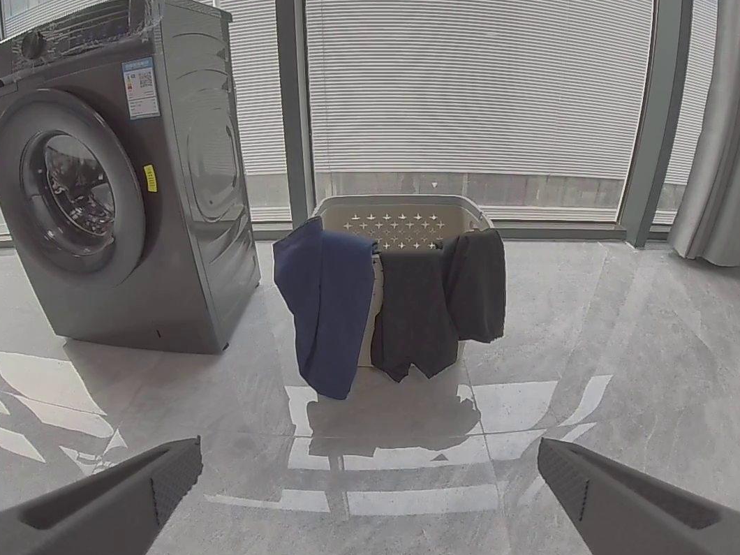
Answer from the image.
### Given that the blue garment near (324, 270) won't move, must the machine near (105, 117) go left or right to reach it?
right

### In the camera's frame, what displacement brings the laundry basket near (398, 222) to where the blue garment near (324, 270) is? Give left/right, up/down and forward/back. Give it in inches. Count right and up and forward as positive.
[-6.5, -4.6, -10.0]

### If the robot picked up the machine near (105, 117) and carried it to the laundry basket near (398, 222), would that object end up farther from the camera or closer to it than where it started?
farther

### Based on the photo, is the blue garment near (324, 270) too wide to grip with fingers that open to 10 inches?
no

